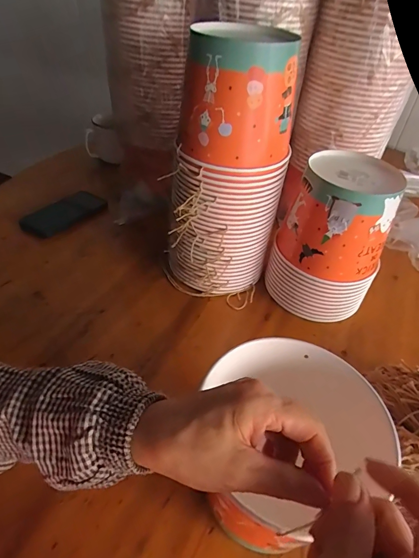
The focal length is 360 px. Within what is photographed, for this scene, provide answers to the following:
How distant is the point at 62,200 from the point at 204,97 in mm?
423

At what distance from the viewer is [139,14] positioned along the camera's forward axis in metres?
0.51

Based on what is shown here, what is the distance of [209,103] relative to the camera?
1.335ft

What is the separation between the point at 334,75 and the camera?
1.743ft

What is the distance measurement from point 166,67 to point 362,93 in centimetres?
30.5

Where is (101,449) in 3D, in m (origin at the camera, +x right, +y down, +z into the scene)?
(-0.066, 0.104, 0.219)

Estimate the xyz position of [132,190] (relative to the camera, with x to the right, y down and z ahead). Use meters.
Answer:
(-0.155, -0.179, 0.732)

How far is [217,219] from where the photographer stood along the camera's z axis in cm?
49.3

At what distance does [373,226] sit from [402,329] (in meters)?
0.21

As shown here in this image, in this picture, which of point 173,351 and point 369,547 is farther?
point 173,351

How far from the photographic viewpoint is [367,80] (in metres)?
0.51

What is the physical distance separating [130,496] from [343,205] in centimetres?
40.3

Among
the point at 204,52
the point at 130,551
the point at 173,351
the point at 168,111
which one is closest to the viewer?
the point at 130,551

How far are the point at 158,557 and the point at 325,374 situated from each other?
22.9cm

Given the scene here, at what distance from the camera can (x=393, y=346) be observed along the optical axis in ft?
1.78

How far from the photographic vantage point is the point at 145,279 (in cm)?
61.2

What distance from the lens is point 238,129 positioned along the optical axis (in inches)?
16.53

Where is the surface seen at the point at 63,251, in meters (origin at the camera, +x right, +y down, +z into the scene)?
(-0.256, -0.049, 0.630)

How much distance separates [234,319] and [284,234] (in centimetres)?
15.0

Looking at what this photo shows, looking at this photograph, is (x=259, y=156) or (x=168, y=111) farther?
(x=168, y=111)

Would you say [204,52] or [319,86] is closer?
[204,52]

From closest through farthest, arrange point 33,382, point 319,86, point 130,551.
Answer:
point 33,382
point 130,551
point 319,86

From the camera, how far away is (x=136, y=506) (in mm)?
354
